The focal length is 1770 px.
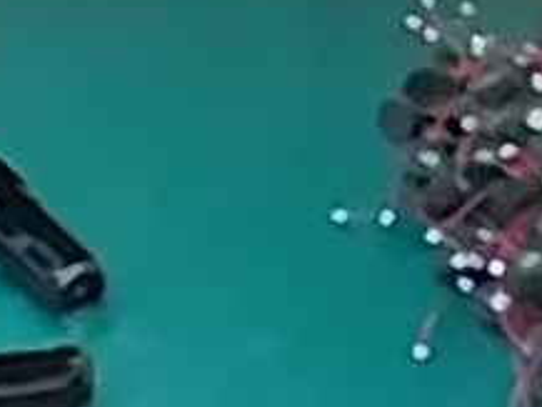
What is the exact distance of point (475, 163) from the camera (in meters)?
0.71

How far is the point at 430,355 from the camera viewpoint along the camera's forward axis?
682 mm

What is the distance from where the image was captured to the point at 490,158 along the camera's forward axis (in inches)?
27.86

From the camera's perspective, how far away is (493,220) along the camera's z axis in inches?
27.35

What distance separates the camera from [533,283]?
0.69 meters

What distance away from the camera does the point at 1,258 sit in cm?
73.5

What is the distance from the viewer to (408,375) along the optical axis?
0.68m

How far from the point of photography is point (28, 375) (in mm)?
657

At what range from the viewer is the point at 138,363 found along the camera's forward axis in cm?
68.9
